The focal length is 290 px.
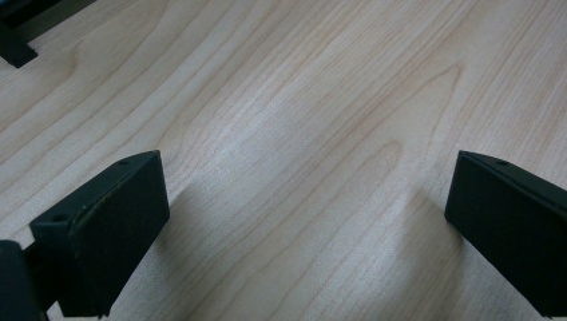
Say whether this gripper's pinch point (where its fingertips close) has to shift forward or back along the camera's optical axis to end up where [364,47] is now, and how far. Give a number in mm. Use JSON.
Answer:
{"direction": "forward", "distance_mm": 24}

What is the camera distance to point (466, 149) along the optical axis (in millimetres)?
117

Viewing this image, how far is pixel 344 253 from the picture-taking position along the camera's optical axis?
101mm

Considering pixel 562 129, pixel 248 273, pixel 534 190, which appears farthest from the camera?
pixel 562 129

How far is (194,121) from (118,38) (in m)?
0.060

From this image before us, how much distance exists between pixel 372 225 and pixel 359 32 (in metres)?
0.092

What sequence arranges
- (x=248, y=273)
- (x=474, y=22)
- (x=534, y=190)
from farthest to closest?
(x=474, y=22)
(x=248, y=273)
(x=534, y=190)

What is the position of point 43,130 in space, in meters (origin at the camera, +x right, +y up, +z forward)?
(-0.096, 0.012, 0.115)

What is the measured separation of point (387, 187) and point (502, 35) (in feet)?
0.343

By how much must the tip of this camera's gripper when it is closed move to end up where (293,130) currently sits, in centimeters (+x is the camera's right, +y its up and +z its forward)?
(-0.6, 1.9, 0.6)

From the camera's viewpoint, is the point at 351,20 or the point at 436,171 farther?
the point at 351,20

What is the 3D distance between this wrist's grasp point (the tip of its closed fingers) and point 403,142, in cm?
4.1

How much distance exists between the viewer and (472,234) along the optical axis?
81 millimetres

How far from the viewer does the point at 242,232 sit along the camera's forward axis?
0.339ft

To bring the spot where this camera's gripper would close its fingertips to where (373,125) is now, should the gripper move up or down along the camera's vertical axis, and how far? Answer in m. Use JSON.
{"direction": "up", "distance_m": 0.021}

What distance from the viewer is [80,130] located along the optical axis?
0.116m

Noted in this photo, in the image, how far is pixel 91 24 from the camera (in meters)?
0.137

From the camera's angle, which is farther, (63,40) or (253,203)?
(63,40)

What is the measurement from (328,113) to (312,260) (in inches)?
2.34

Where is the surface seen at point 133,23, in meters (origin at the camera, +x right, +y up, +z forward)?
(-0.072, 0.066, 0.138)

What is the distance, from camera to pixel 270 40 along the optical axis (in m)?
0.136

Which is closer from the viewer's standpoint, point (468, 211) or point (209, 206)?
point (468, 211)

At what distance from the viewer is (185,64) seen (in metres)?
0.129

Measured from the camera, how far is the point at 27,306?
0.149 feet

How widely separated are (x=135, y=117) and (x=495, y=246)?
0.426 ft

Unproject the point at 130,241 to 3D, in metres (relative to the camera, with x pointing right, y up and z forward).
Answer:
(-0.037, -0.020, 0.071)

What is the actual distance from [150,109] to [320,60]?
77 millimetres
